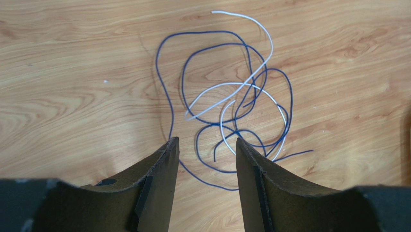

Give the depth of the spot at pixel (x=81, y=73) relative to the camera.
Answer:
21.7 centimetres
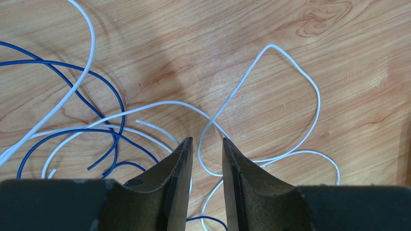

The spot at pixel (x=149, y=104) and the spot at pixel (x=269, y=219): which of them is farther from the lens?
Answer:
The spot at pixel (x=149, y=104)
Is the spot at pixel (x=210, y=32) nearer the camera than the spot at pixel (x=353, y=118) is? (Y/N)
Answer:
Y
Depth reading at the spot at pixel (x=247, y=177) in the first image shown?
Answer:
10.3 centimetres
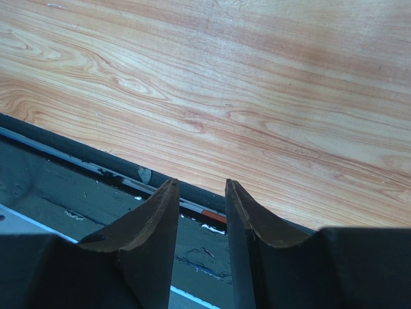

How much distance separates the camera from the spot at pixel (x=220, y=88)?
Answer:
18.4 centimetres
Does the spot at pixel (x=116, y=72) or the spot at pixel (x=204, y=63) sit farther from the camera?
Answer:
The spot at pixel (x=116, y=72)
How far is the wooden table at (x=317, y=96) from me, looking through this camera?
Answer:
16.5 centimetres
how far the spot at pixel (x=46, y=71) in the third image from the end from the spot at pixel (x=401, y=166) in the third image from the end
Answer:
53.9 centimetres
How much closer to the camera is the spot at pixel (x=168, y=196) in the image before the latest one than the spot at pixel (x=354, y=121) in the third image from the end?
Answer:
25.7 centimetres
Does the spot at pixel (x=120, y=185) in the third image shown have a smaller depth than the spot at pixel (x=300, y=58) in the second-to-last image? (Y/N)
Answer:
N
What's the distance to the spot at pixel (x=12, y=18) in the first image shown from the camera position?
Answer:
19.6 centimetres
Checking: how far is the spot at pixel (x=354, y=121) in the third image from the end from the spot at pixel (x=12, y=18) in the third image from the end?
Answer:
44.0 centimetres
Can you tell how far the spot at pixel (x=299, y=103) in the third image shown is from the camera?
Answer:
17.1 centimetres
